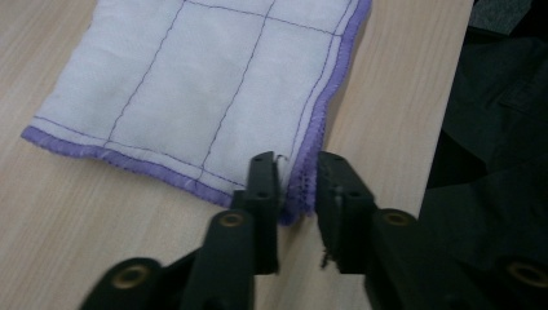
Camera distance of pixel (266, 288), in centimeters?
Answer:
11.6
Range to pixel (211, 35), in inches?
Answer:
5.6
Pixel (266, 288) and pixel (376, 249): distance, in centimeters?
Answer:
6.7
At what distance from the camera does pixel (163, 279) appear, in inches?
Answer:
2.2
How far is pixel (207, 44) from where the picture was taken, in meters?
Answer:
0.140
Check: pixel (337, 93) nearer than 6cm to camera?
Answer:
Nope.
